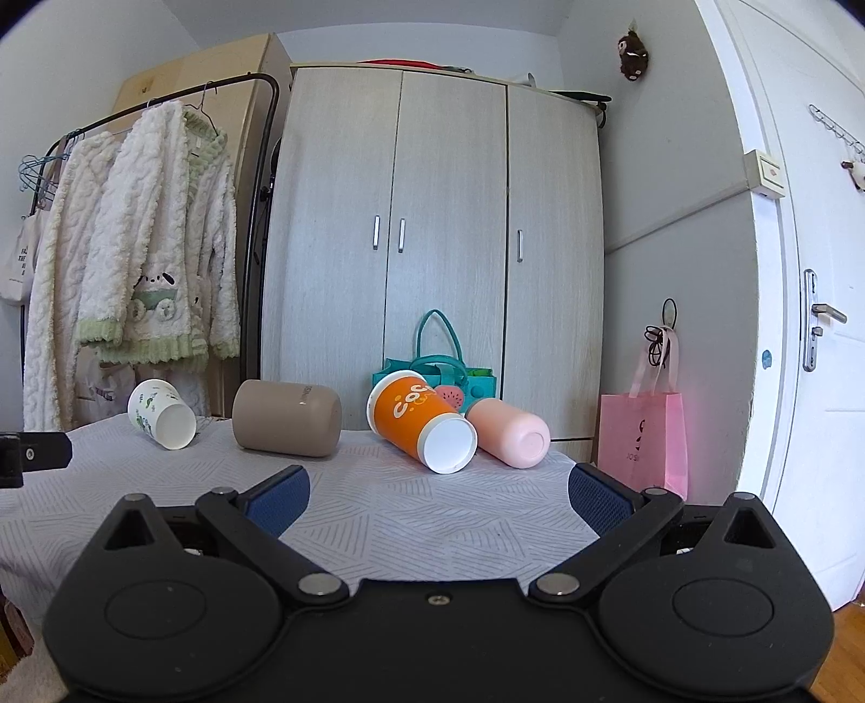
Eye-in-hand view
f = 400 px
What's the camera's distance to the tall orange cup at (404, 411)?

0.424 m

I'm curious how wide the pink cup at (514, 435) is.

0.056 m

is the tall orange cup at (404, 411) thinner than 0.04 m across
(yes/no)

no

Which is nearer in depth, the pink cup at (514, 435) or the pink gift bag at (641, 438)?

the pink cup

